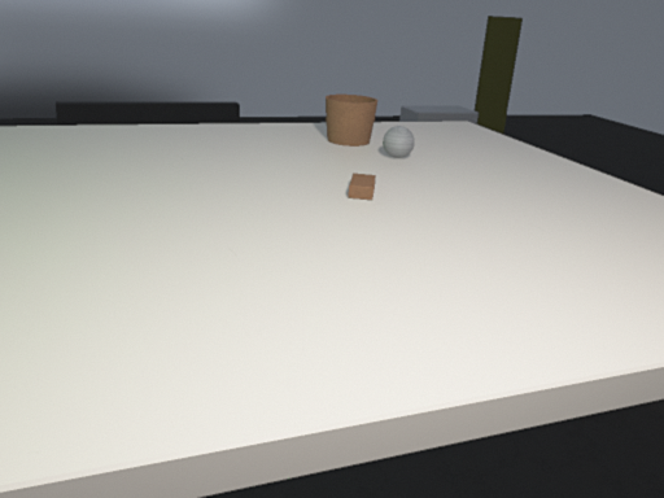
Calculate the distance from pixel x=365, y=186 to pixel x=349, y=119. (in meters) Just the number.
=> 0.242
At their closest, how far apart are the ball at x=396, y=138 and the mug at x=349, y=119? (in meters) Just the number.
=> 0.049
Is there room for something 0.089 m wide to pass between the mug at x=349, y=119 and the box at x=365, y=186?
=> Yes
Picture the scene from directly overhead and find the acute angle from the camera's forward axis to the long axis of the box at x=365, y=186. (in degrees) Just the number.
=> 5
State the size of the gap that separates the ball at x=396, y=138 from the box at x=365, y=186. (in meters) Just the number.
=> 0.130
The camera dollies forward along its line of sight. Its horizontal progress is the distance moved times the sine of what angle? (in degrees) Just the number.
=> 68
